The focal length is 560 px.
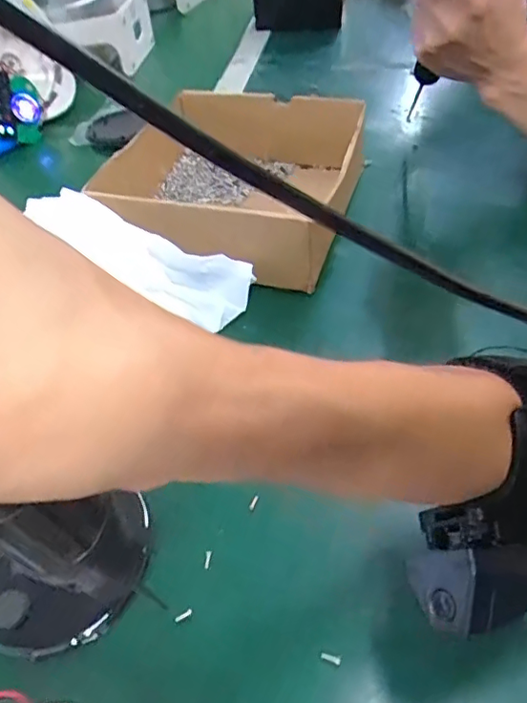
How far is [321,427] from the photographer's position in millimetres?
152

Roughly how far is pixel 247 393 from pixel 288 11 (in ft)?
3.105

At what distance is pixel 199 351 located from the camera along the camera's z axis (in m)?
0.134

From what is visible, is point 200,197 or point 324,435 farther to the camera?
point 200,197

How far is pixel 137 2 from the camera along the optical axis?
0.843m

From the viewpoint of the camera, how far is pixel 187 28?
100.6 cm

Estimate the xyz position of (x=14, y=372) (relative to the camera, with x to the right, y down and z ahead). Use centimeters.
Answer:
(-4.5, 0.4, 10.1)

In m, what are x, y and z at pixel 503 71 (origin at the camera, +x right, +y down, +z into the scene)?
(0.194, -0.226, 0.455)

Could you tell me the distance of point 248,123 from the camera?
57.1 cm

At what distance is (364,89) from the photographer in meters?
0.690

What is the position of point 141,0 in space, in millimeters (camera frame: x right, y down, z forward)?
(-183, -527, 847)

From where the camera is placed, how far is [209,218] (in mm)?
425

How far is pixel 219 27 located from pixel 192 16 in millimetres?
49

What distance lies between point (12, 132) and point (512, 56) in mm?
549

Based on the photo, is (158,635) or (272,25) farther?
(272,25)

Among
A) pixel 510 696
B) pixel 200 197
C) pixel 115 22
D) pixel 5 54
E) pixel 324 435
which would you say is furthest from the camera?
pixel 115 22

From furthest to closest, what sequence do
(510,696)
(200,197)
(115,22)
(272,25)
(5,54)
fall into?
(272,25) > (115,22) > (5,54) > (200,197) > (510,696)

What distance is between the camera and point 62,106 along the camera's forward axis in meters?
0.733

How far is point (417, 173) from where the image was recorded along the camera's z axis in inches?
23.21

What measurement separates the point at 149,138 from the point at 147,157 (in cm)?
2.3

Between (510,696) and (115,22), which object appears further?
(115,22)

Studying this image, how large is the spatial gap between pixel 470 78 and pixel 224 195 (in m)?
0.239
